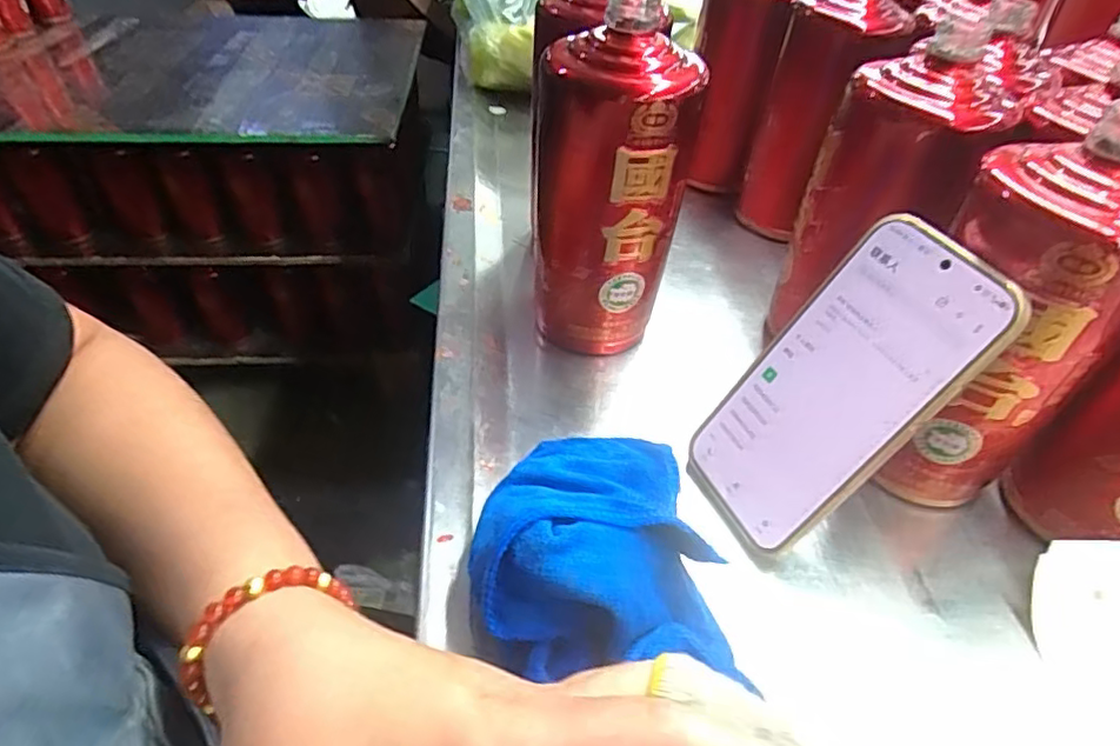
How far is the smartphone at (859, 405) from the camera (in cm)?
29.9
